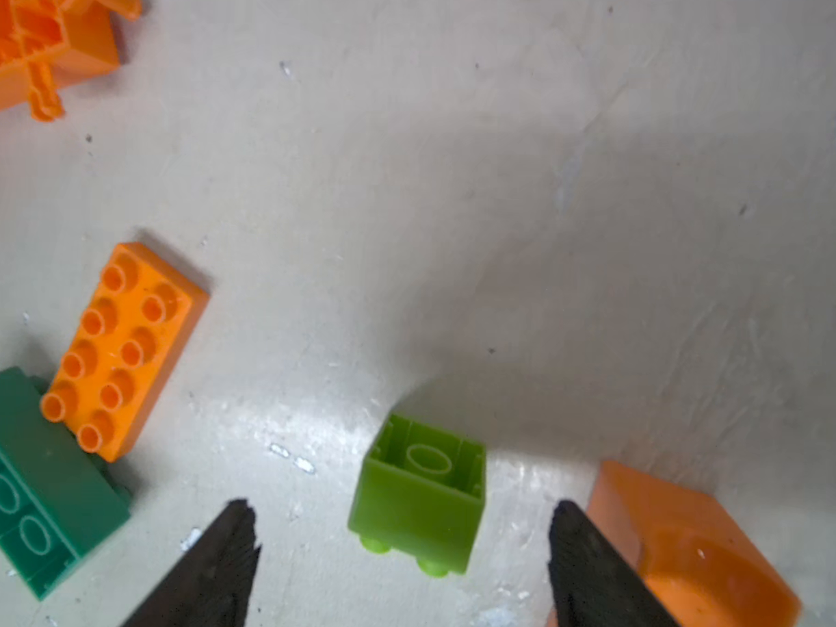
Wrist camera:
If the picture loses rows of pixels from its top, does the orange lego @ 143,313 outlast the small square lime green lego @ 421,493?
no
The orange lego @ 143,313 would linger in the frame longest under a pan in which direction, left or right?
left
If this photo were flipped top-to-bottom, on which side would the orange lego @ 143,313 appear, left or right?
left
